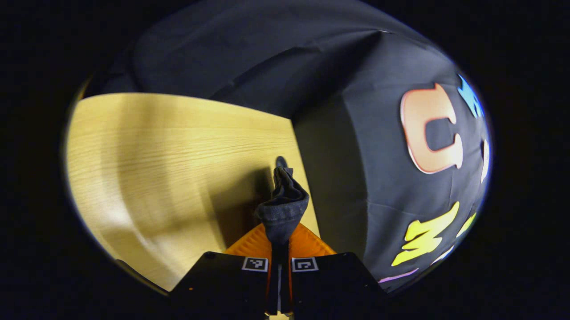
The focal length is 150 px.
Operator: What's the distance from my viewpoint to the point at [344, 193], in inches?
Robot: Somewhere near 14.5 inches.
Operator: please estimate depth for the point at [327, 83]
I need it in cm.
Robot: Its depth is about 32.7 centimetres.
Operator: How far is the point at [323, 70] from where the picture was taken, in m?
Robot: 0.318 metres.
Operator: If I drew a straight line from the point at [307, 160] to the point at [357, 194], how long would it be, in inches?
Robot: About 7.5 inches.
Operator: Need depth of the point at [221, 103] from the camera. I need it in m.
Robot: Its depth is about 0.194 metres.
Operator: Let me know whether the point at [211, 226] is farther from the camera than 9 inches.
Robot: No
